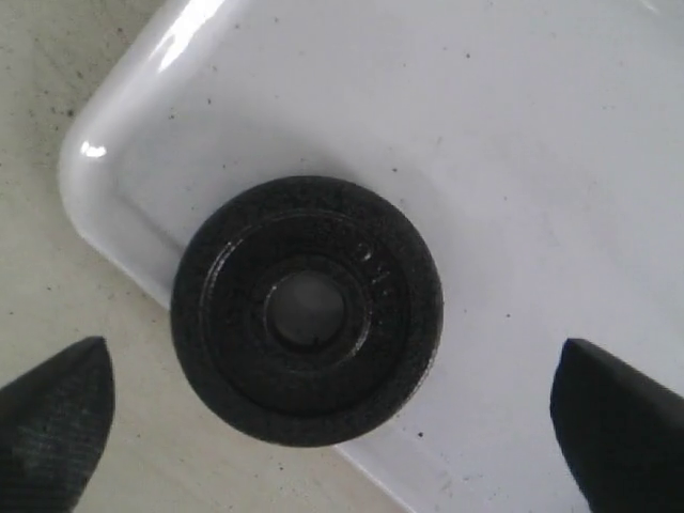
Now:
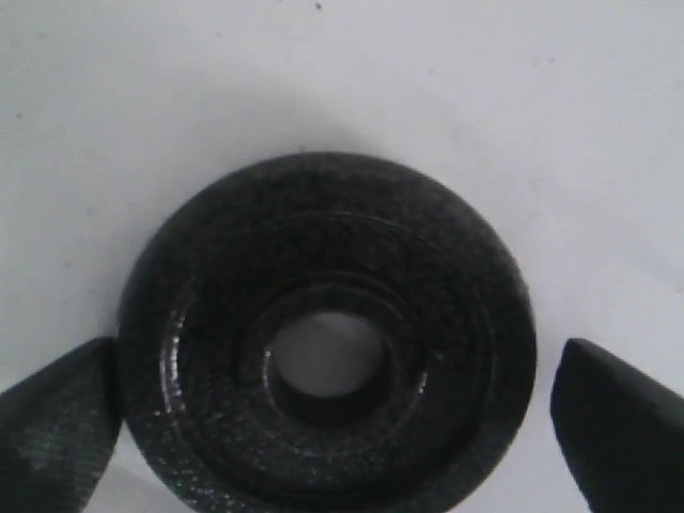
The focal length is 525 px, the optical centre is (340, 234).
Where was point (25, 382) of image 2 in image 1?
on the gripper
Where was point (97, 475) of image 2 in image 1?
on the gripper
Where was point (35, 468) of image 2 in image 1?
on the gripper
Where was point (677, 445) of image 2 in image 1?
on the gripper
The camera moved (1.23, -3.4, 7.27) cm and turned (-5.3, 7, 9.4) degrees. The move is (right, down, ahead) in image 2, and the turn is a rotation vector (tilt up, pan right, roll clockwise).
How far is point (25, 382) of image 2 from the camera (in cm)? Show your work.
In image 1: it moves with the camera, so can't triangulate
Depth by eye ≈ 9.4 cm
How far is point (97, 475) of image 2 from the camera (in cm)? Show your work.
In image 1: it moves with the camera, so can't triangulate
Depth by eye ≈ 10.9 cm
